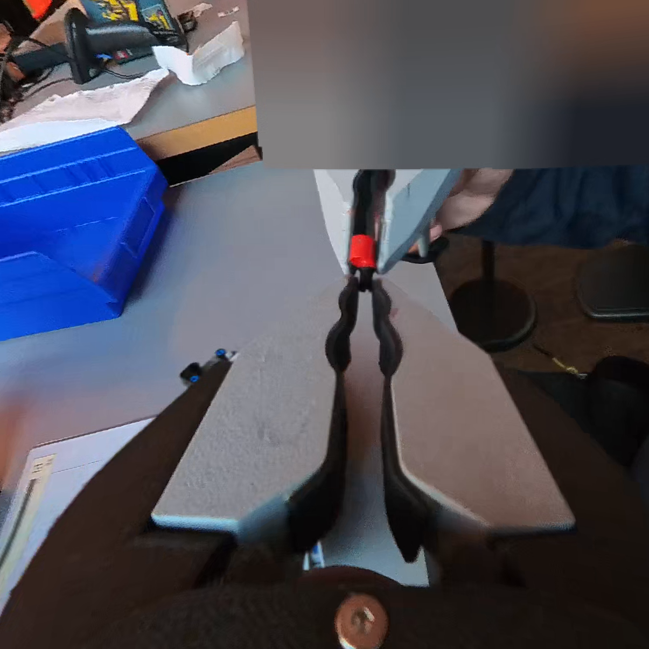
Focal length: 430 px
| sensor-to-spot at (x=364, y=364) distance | 336 mm. |
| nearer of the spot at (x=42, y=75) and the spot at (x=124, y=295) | The spot at (x=124, y=295). |
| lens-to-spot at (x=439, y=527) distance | 67 mm. |
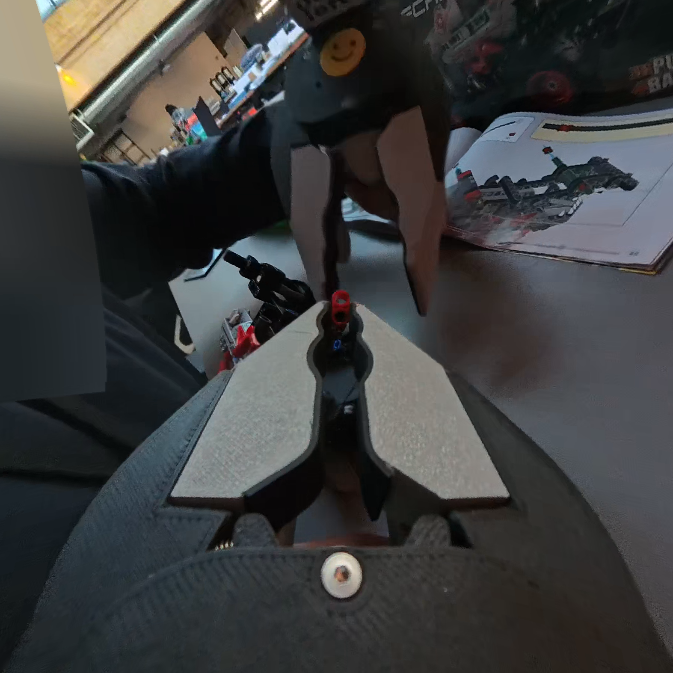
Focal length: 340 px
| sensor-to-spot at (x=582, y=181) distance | 222 mm. |
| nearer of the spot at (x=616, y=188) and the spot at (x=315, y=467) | The spot at (x=315, y=467). |
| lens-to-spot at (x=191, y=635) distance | 44 mm. |
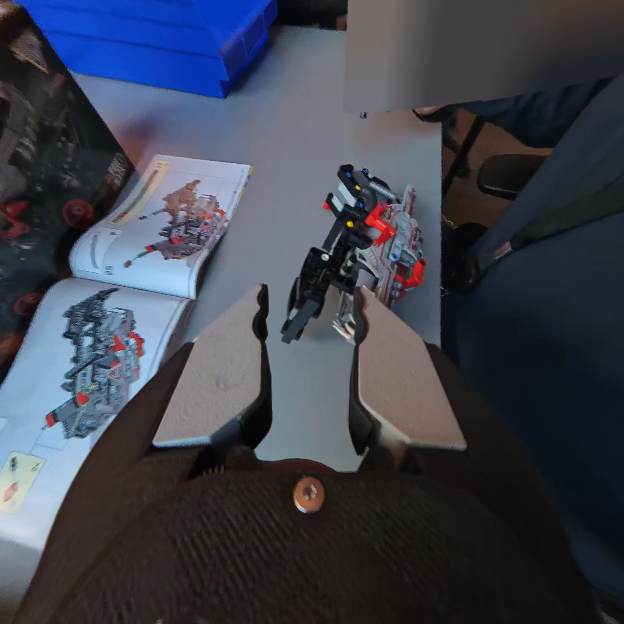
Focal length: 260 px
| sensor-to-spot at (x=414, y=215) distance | 295 mm. |
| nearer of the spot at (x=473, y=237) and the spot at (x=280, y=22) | The spot at (x=473, y=237). |
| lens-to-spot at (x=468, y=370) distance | 264 mm. |
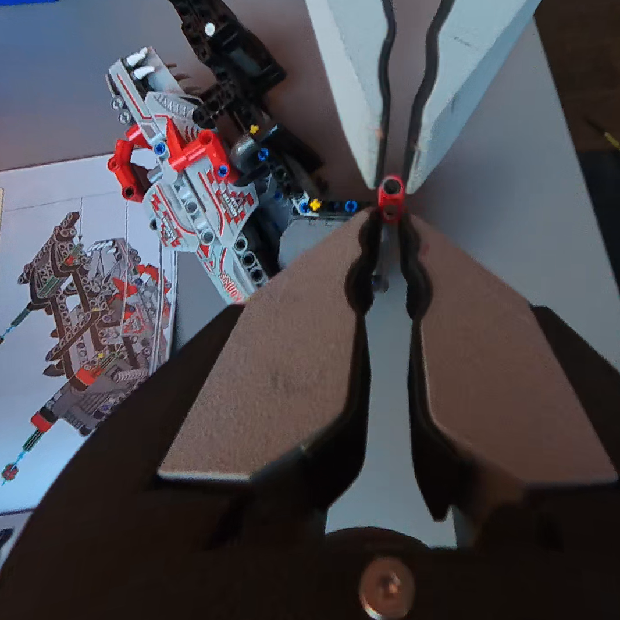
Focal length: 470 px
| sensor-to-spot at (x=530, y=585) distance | 50 mm. |
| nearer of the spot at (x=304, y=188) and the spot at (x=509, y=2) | The spot at (x=509, y=2). |
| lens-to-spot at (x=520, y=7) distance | 98 mm. |
